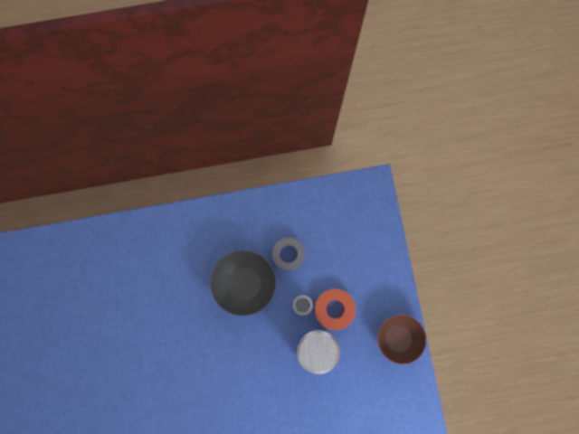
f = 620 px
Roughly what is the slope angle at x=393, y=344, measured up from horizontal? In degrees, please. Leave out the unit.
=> 1
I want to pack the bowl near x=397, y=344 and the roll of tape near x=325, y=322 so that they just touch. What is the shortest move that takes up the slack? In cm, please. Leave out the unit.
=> 4.7
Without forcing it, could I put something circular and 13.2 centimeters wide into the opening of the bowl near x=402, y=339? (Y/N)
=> N.
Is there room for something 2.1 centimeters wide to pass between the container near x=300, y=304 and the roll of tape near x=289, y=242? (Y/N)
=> Y.
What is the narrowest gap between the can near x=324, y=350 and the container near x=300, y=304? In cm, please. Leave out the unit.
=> 2.6
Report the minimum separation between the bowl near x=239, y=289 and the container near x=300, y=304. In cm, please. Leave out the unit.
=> 3.9
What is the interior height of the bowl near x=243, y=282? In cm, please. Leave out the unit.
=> 3.6
